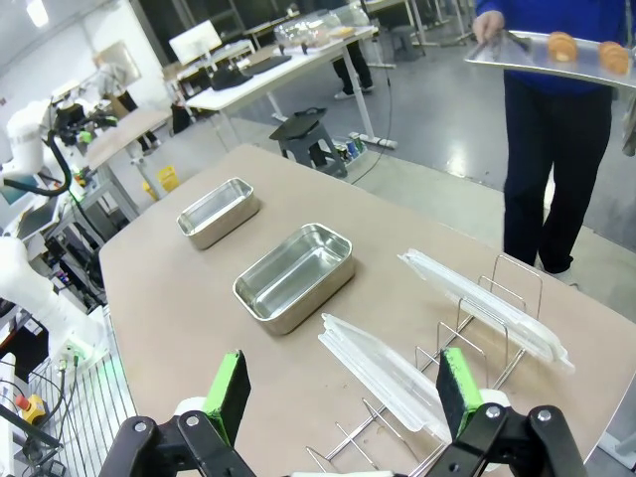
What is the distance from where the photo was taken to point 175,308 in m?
0.668

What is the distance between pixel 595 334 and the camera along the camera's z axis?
1.156ft

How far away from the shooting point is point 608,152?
67.74 inches

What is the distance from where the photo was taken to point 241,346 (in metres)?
0.547

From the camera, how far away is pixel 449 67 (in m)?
3.454

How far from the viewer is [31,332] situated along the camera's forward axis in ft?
5.852

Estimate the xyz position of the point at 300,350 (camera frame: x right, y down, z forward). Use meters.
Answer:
(-0.025, 0.148, 0.506)

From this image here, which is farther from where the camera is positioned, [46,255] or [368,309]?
[46,255]

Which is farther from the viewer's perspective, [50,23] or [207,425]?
[50,23]

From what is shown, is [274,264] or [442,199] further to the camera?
[442,199]

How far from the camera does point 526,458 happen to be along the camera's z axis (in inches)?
3.62

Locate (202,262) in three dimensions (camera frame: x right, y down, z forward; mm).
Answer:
(-249, 32, 747)

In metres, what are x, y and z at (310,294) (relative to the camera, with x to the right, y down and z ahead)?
(-0.011, 0.067, 0.514)

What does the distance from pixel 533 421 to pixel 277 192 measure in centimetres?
78.9

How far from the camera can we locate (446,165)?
2.205 meters

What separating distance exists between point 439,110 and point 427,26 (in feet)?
9.314

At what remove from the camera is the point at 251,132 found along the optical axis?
3.820m

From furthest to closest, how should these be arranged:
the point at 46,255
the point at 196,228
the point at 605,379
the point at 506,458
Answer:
the point at 46,255 → the point at 196,228 → the point at 605,379 → the point at 506,458

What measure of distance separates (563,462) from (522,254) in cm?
129.9

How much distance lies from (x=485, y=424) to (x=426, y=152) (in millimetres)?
2511

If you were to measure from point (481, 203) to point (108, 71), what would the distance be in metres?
5.613

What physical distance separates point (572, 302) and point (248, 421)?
0.471m

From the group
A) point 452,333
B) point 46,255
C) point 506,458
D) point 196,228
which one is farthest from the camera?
point 46,255
